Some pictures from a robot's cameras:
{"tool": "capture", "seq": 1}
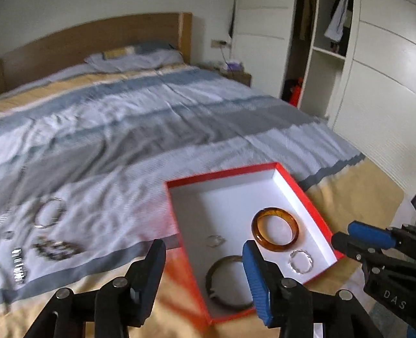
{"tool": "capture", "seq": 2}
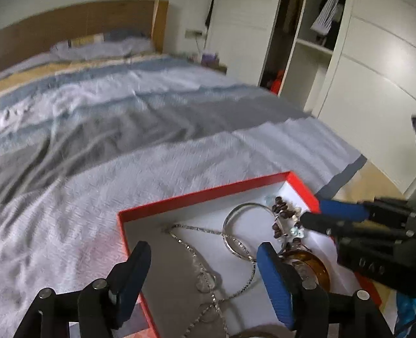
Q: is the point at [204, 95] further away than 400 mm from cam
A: yes
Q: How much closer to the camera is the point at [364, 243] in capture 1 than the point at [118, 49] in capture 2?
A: 943 mm
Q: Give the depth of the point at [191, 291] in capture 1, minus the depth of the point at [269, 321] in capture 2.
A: 69 mm
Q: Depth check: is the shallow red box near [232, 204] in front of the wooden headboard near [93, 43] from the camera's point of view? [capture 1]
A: yes
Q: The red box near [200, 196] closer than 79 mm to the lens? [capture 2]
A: no
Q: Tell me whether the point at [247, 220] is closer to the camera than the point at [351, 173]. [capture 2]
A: yes
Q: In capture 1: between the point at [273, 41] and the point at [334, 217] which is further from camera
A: the point at [273, 41]
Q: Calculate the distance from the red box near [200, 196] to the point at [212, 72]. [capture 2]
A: 755 mm
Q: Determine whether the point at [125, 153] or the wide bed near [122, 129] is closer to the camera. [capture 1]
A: the point at [125, 153]
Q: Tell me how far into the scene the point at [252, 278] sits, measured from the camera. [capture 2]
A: 162 mm
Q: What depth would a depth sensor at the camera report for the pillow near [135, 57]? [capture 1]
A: 1271 mm
